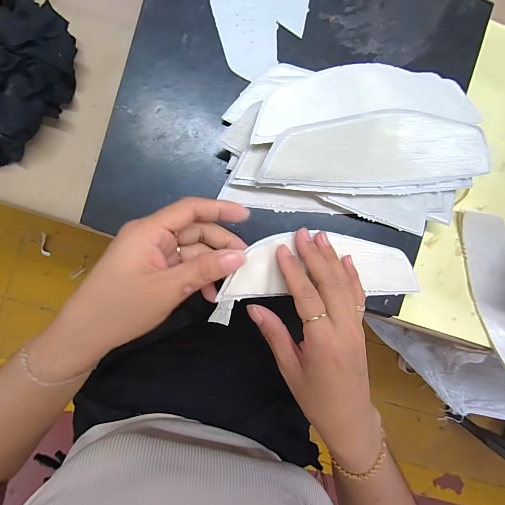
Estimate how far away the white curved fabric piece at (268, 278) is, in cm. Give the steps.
Edges: (208, 319), (418, 283)
Physical size ≈ 18.0 cm
Apparent size = √((418 − 208)² + (319 − 283)²) = 213 px
Focal length ≈ 310 px
Distance from the camera = focal length × physical size / apparent size = 310 × 18.0 / 213 = 26.2 cm
